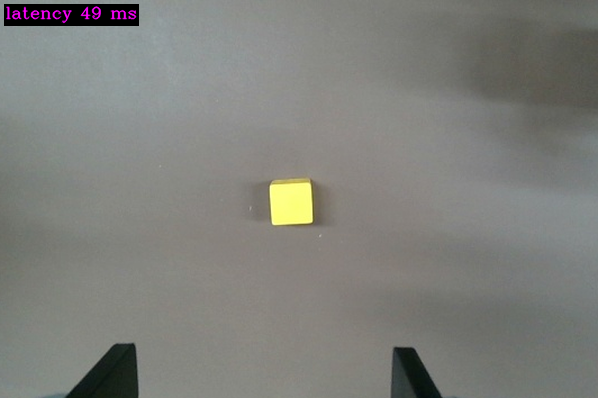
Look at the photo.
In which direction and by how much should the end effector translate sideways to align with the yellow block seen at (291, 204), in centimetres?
0.7 centimeters to the right

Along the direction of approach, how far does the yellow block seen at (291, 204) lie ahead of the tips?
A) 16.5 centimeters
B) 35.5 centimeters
B) 35.5 centimeters

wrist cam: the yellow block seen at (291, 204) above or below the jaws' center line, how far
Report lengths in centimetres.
1.4 centimeters up

